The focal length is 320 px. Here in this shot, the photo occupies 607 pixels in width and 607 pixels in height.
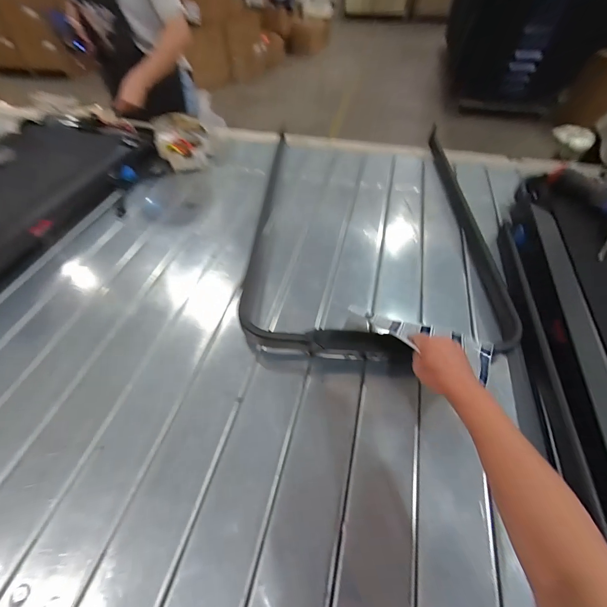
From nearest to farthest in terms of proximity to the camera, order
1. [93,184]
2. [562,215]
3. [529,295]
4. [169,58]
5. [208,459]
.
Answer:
1. [208,459]
2. [529,295]
3. [562,215]
4. [93,184]
5. [169,58]

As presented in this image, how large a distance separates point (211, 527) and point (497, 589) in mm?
372

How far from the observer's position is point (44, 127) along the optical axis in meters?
1.170

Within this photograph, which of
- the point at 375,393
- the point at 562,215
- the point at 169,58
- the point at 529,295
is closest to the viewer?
the point at 375,393

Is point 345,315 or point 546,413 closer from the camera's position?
point 546,413

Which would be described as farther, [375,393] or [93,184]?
[93,184]

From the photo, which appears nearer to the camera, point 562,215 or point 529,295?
point 529,295

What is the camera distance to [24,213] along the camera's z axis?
0.836 metres

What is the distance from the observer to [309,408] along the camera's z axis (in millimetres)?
526

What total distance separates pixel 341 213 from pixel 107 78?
108.8cm

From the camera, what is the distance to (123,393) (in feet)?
1.864

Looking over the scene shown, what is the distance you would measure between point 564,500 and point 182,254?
0.845 metres

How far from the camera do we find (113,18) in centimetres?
108.2

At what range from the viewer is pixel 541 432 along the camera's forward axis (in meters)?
0.511

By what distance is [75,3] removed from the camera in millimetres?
1103

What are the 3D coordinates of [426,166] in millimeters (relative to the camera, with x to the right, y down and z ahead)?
(430, -480, 1104)

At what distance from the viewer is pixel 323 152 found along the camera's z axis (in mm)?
1168

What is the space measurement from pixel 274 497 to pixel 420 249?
642 millimetres

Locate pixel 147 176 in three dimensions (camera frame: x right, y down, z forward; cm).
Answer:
(-54.0, -44.1, 109.3)

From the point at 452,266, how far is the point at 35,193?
113.3 centimetres

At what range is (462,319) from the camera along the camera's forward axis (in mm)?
682

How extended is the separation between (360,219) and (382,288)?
28.0 centimetres

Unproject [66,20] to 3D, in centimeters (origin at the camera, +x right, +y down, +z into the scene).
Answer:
(-81.1, -96.8, 108.0)
